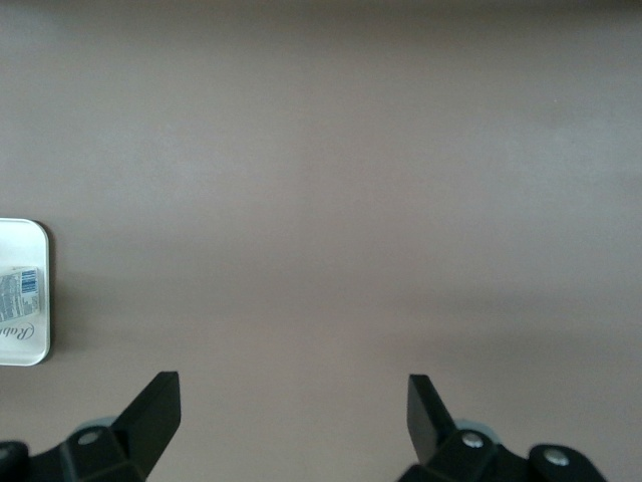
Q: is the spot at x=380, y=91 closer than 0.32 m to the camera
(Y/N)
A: N.
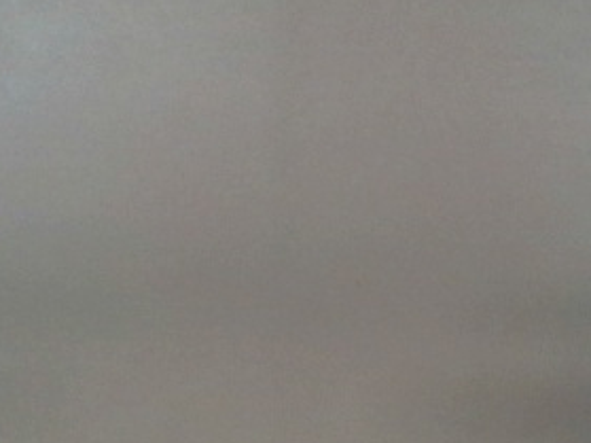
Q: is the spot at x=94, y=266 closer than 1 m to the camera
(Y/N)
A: Y.
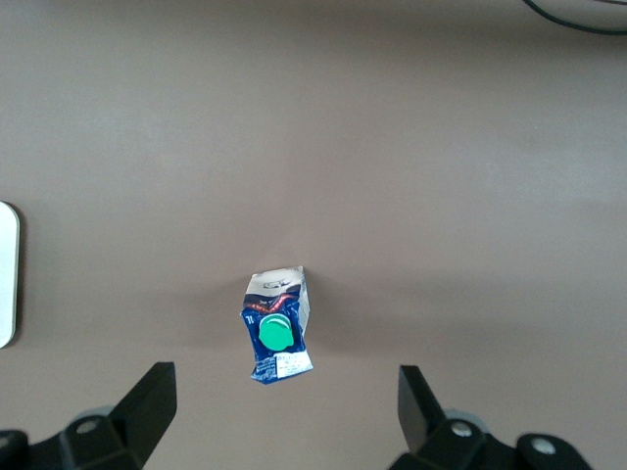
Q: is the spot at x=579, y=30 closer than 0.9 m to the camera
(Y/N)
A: Y.
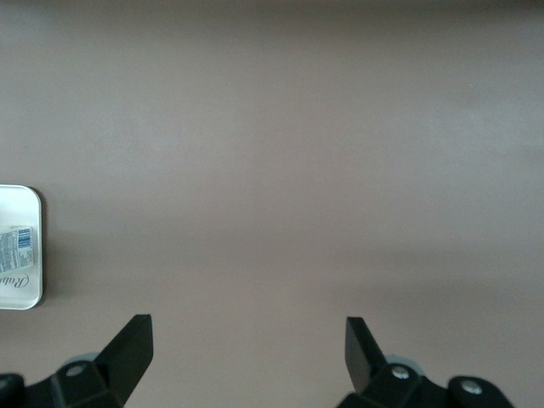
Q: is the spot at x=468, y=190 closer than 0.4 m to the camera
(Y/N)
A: N.
